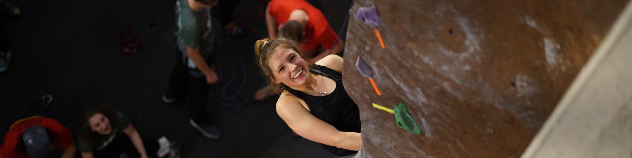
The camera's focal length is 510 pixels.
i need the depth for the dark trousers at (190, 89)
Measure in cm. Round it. roughly 475 cm
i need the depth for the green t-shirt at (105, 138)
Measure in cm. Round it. roughly 466 cm
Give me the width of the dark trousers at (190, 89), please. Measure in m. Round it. roughly 0.32 m
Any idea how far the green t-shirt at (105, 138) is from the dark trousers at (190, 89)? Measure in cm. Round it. roughly 87 cm
